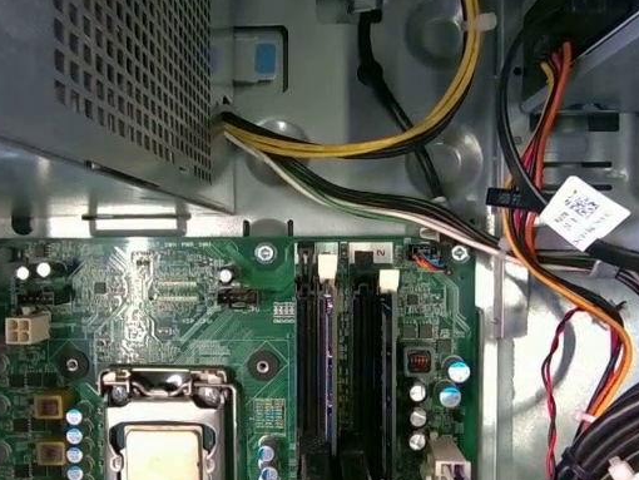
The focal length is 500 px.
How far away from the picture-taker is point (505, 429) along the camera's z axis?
19.4 cm

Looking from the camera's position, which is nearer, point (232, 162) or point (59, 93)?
point (59, 93)

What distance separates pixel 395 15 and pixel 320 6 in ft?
0.097

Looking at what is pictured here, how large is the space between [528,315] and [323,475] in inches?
4.55

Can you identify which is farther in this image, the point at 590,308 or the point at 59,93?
the point at 590,308

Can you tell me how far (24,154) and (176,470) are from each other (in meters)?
0.154

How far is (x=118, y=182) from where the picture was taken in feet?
0.300

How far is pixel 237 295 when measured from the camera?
182 mm

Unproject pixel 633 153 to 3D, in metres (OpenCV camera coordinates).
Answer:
(0.119, -0.033, 0.193)

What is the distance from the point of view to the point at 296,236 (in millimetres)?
189

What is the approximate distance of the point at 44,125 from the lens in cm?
6.4

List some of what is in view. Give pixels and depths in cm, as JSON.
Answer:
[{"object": "ram", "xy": [331, 370], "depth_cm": 16.7}, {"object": "clip", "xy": [328, 267], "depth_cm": 17.2}, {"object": "socket", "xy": [167, 463], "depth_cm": 18.1}]

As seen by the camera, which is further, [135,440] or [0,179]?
[135,440]

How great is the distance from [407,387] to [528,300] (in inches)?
2.37

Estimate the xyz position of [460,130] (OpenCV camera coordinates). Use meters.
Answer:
(0.055, -0.042, 0.197)

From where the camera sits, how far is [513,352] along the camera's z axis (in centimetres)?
19.5

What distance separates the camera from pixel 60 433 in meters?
0.185

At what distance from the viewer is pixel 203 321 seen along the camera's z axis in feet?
0.616
